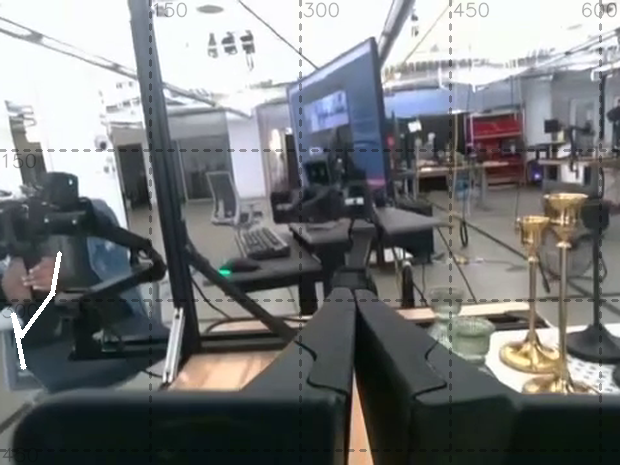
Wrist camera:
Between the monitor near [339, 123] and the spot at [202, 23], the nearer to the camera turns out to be the monitor near [339, 123].
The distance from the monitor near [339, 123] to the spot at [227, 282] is 0.71 m.
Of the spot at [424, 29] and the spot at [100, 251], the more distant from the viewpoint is the spot at [424, 29].
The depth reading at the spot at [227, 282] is 0.88 m.
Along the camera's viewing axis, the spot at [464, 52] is 4.72 m out.
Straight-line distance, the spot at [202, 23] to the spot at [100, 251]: 3.31 m.
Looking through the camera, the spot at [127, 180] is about 4.42 m away.
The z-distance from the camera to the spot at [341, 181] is 0.72 m.
